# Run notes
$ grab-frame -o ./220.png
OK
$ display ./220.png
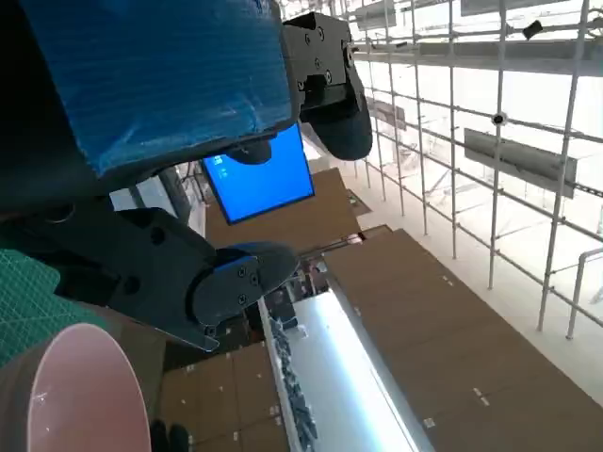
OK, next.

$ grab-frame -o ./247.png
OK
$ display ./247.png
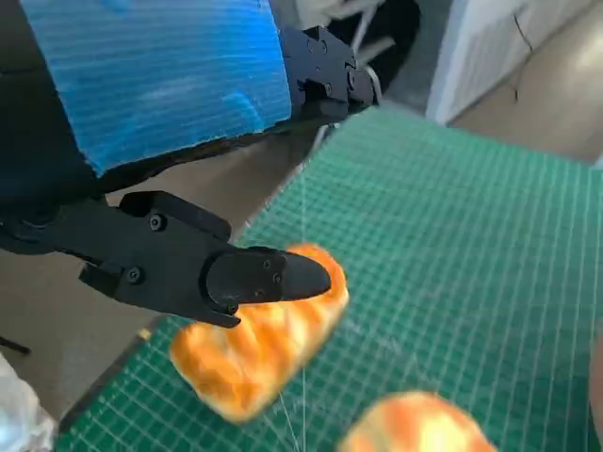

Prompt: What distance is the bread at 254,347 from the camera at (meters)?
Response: around 0.20 m

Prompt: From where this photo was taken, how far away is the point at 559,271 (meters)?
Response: around 0.28 m

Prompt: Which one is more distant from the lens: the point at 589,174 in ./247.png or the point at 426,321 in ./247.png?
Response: the point at 589,174 in ./247.png

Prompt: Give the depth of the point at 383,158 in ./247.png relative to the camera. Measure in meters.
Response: around 0.37 m

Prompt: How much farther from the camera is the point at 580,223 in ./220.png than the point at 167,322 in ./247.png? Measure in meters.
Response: 2.55 m

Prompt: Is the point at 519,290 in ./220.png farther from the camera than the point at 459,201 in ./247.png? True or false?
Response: true

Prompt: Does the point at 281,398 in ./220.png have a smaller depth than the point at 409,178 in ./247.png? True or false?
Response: false

